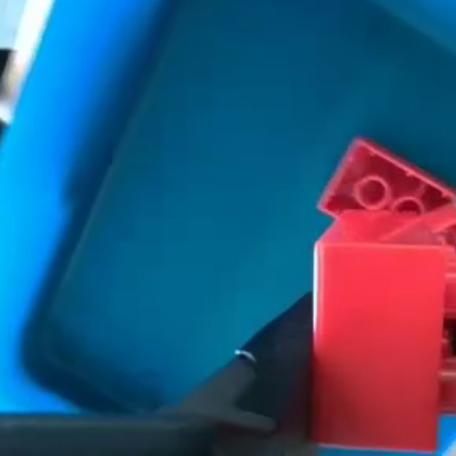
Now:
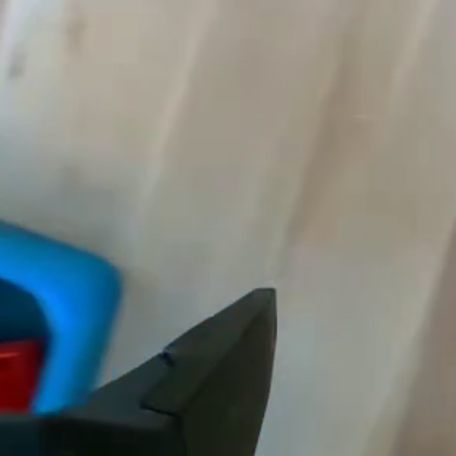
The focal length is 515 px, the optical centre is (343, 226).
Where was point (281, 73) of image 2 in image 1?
out of view
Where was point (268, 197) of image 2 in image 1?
out of view
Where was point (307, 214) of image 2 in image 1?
out of view
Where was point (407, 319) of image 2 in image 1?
out of view
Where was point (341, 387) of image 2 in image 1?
out of view
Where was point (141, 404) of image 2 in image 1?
on the gripper
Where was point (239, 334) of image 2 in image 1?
on the gripper
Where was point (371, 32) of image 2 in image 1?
out of view
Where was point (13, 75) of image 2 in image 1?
out of view
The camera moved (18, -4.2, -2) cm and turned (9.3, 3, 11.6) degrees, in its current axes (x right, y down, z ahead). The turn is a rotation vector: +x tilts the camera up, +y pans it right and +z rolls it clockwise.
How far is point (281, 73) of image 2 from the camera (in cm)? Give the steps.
Same point in image 1: out of view, so can't triangulate
Depth by eye ~ 22.5 cm
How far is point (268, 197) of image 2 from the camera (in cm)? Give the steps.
Same point in image 1: out of view, so can't triangulate
Depth by eye ~ 23.3 cm
